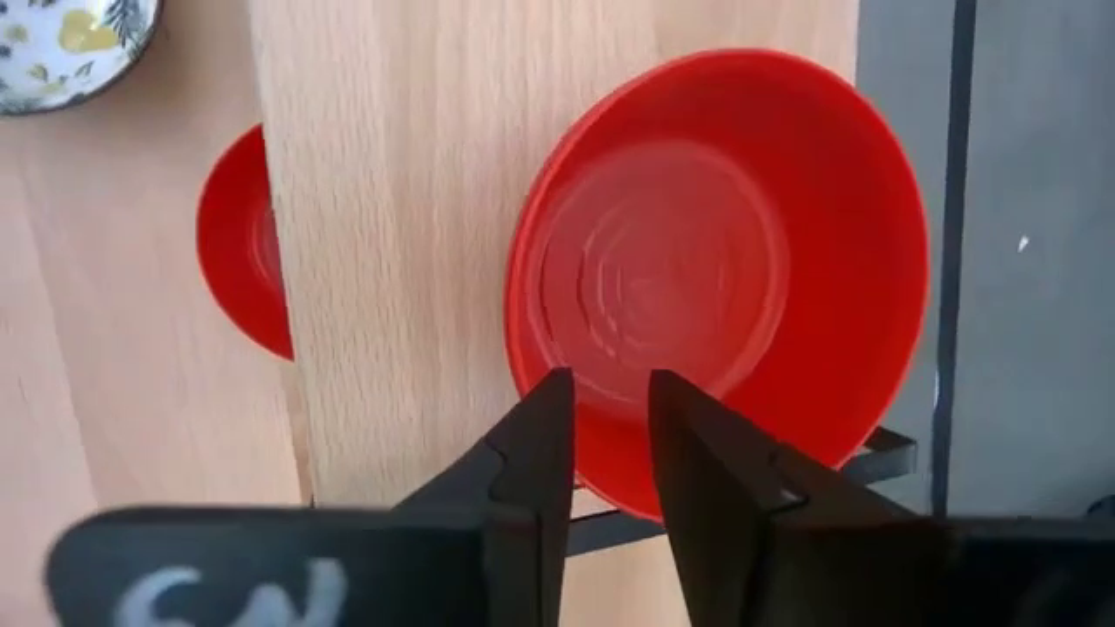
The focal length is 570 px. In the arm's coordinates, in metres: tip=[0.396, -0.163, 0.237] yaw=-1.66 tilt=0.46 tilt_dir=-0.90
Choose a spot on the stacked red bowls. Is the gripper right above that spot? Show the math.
Stacked red bowls: pixel (723, 277)
Going straight down, the gripper lands at: (500, 357)
Offset right in the picture ≈ 0.070 m
Offset up in the picture ≈ 0.028 m
Picture right, in the arm's axes = (cos(yaw), sin(yaw)) = (cos(-1.66), sin(-1.66)) = (-0.089, -0.996)
Picture up, in the arm's axes = (-sin(yaw), cos(yaw)) = (0.996, -0.089)
Move = offset right × picture right + offset up × picture up = 0.070 × (-0.089, -0.996) + 0.028 × (0.996, -0.089) = (0.022, -0.072) m
Target = tip + move = (0.396, -0.163) + (0.022, -0.072) = (0.418, -0.235) m
Distance to move = √(0.022² + (-0.072)²) = 0.075 m
Lined up (within 0.02 m)? 0.075 ≥ 0.02, so no
